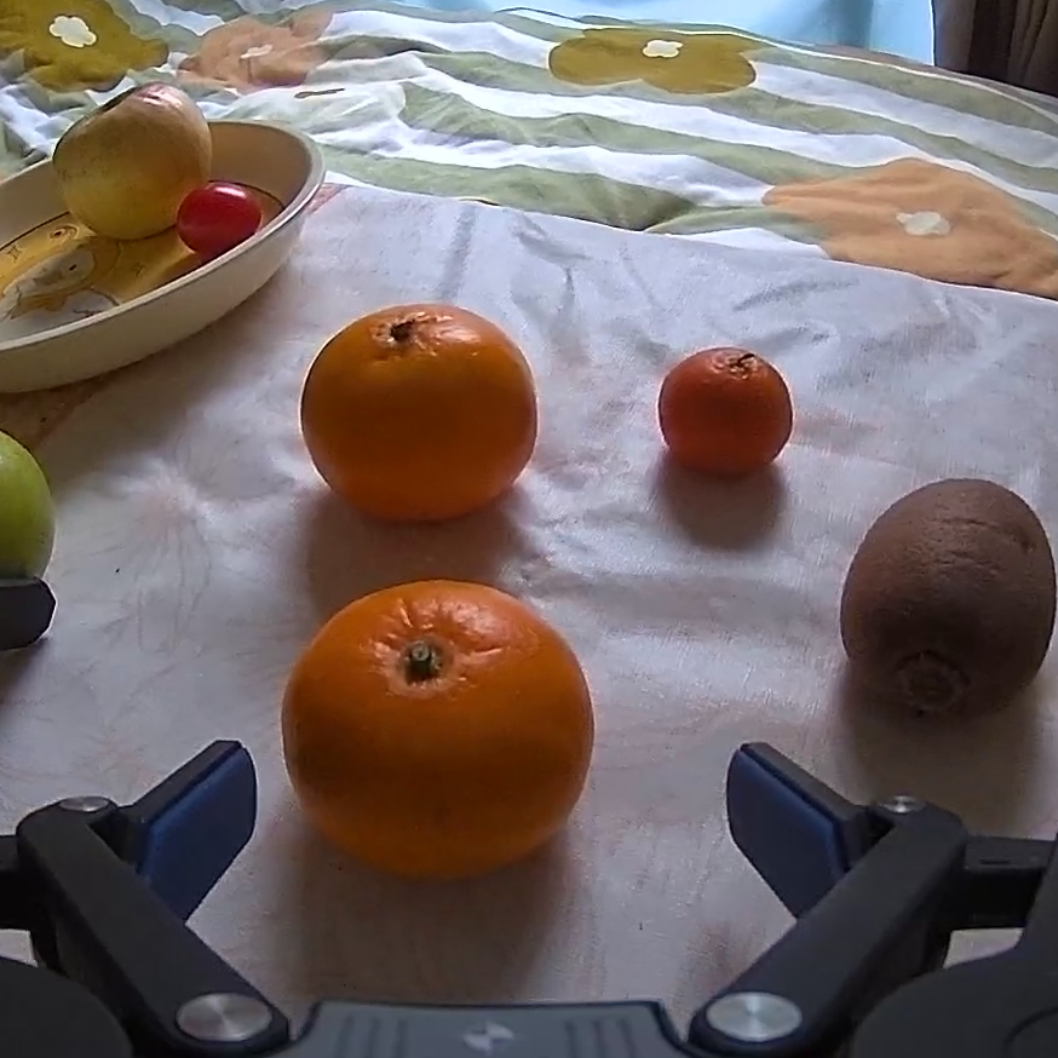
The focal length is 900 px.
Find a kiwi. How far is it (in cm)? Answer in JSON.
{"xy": [954, 581], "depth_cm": 17.1}
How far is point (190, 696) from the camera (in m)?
0.20
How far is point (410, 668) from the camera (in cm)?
13.6
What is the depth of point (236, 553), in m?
0.23
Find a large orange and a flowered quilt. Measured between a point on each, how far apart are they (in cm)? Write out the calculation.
Large orange: at (436, 724), depth: about 13.1 cm
Flowered quilt: at (699, 133), depth: about 84.1 cm
Gap across the image: about 50.6 cm
Depth gap = 84.1 - 13.1 = 71.0 cm
Distance = sqrt(gap across the image^2 + depth gap^2) = sqrt(50.6^2 + 71.0^2) = 87.2 cm
